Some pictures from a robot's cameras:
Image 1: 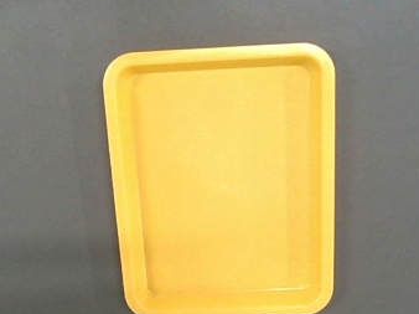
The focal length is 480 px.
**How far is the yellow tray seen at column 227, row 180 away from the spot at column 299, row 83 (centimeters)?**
14.5 cm.

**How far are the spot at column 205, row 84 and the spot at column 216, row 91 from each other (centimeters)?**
1.5 cm.

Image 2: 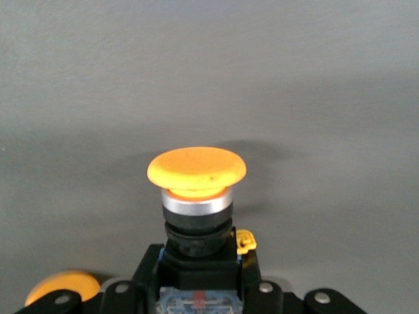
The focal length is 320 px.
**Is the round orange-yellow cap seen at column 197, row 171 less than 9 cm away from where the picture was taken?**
No.

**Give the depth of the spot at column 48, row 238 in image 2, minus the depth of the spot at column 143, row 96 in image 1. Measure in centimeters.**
-38.4 cm.

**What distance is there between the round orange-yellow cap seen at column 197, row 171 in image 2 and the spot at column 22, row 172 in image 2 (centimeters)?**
12.0 cm.

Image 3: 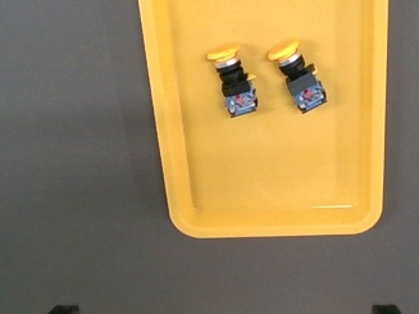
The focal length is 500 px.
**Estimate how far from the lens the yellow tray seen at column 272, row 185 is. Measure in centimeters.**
63.2 cm.

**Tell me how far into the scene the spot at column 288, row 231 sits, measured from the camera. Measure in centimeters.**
62.8 cm.

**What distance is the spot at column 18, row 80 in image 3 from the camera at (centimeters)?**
62.9 cm.

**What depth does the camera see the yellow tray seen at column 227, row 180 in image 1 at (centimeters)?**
60.3 cm.

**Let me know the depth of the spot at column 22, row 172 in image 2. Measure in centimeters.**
19.0 cm.

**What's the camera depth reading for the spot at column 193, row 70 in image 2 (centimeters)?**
17.2 cm.

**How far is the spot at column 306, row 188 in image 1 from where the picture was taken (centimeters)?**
60.2 cm.

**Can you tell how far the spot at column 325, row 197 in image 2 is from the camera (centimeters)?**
19.4 cm.

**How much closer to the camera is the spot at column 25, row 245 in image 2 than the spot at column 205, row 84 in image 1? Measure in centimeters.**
38.0 cm.

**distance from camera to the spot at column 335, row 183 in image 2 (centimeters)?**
19.1 cm.

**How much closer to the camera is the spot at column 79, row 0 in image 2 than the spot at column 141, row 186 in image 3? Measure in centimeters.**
49.9 cm.

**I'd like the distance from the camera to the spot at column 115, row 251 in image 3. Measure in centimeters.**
70.6 cm.

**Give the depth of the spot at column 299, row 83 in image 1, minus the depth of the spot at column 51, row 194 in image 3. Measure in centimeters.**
-10.2 cm.

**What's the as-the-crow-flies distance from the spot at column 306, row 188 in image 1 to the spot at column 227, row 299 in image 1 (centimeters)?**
17.8 cm.

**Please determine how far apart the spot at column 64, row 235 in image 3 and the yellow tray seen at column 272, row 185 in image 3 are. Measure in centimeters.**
29.9 cm.

